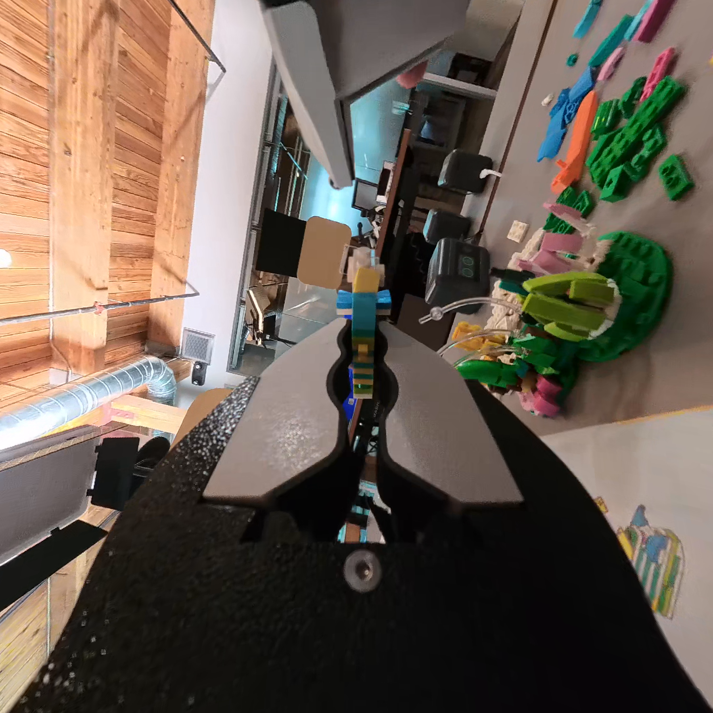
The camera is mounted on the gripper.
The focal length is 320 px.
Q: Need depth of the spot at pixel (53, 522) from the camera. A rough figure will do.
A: Approximately 65 centimeters.
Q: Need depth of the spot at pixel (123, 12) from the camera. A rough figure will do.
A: Approximately 266 centimeters.
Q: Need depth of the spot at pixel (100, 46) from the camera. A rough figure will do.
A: Approximately 222 centimeters.
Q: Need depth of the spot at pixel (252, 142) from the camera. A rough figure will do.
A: Approximately 350 centimeters.
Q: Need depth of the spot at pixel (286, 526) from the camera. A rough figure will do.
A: Approximately 6 centimeters.
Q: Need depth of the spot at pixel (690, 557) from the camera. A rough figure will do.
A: Approximately 11 centimeters.
